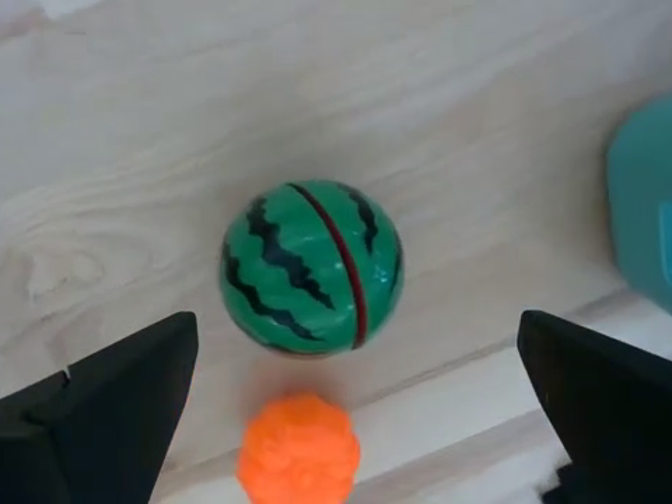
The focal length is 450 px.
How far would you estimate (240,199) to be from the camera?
0.173 m

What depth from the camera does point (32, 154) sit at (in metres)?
0.156

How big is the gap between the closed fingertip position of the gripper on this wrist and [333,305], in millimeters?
24

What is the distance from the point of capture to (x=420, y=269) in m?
0.195

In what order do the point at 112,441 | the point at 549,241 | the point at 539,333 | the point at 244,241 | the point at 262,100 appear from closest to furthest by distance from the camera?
1. the point at 112,441
2. the point at 539,333
3. the point at 244,241
4. the point at 262,100
5. the point at 549,241

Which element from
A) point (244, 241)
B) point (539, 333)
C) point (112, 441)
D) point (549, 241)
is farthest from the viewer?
point (549, 241)

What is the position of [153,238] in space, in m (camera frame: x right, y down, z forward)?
(-0.070, -0.005, 0.172)

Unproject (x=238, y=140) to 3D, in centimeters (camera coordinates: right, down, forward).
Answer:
(-3.6, -4.1, 16.7)

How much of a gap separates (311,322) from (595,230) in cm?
14.5

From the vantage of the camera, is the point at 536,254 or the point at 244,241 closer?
the point at 244,241

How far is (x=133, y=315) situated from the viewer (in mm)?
180

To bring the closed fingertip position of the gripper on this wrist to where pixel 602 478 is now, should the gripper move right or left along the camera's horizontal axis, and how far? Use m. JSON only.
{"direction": "right", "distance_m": 0.042}

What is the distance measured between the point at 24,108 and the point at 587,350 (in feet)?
0.592

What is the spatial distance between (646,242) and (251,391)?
172mm

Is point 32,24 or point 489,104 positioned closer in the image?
point 32,24

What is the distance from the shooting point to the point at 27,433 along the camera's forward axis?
5.4cm

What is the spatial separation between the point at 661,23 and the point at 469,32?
0.079 metres

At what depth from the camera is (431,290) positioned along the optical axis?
199 millimetres

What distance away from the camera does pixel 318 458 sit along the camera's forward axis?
0.174m

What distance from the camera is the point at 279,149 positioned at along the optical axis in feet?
0.558

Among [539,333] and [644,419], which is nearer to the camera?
[644,419]

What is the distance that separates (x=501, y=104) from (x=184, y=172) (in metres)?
0.125

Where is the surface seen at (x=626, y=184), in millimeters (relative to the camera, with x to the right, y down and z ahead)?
(113, -26, 179)

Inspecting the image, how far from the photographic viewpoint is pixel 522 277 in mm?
205

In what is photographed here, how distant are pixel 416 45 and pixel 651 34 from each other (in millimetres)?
96

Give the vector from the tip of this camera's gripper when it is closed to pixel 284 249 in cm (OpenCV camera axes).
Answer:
(-2.1, -2.1, 2.1)

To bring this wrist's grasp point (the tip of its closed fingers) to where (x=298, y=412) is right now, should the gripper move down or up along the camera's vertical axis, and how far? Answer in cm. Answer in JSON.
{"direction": "down", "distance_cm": 4.4}
